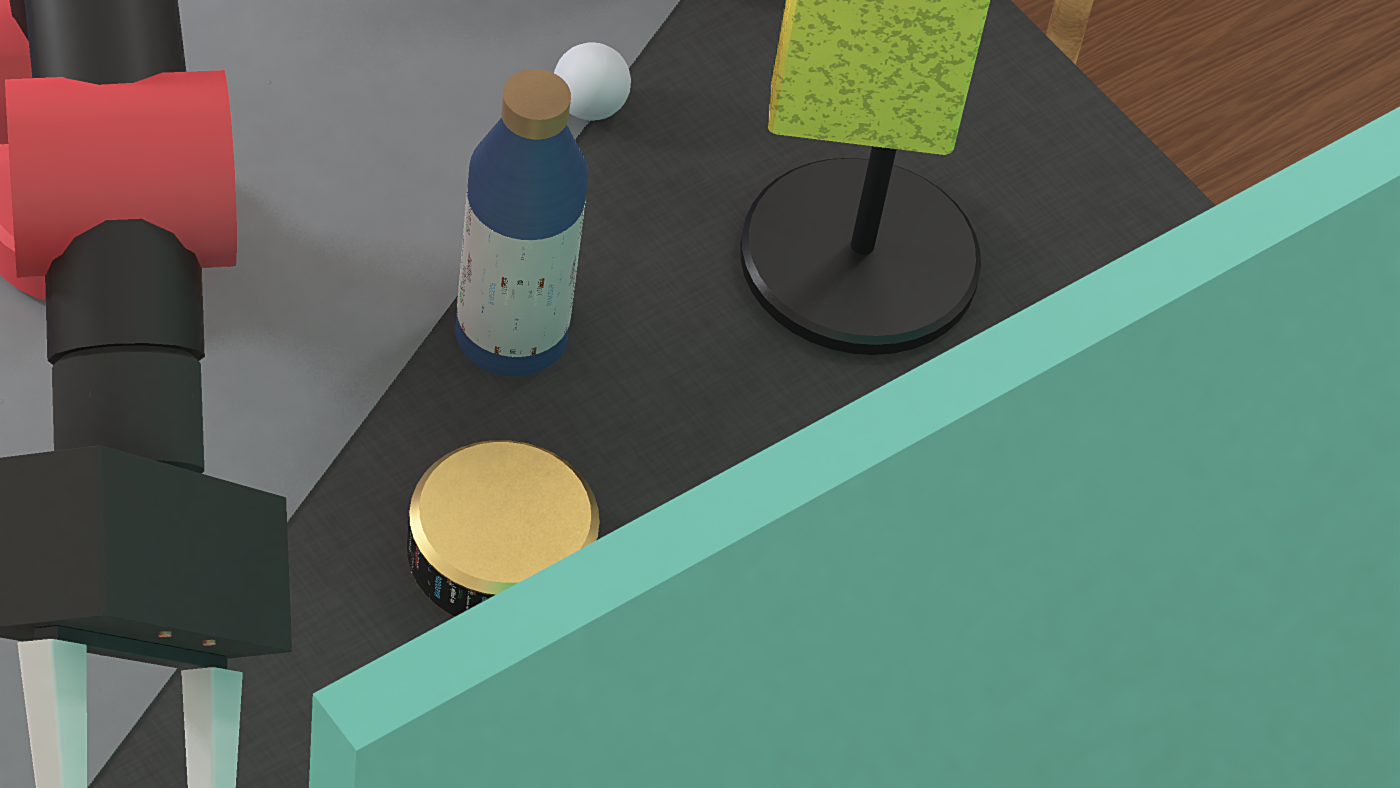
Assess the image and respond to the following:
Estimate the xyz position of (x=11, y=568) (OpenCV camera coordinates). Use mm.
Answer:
(-238, 60, 1262)

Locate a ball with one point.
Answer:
[594,80]

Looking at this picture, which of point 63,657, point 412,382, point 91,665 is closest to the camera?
point 63,657

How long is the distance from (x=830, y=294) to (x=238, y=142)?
0.300 metres

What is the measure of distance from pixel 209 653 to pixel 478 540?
10.41 inches

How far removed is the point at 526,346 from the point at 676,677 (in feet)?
2.327

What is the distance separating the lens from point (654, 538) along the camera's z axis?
96.2 centimetres

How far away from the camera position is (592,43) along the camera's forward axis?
1.803m

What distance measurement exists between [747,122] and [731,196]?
50mm

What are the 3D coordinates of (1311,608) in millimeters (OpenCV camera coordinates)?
(219, 77, 1306)

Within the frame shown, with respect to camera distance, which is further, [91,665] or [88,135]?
[91,665]

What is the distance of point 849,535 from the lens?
100.7cm

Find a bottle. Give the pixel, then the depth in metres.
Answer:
(522,231), 1.634 metres

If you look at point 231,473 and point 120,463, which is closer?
point 120,463

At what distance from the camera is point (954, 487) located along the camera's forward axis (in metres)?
1.029

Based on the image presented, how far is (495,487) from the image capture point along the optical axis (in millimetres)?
1635

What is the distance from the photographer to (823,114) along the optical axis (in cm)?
139.0

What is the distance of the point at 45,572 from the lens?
1258mm

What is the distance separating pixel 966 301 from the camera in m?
1.760
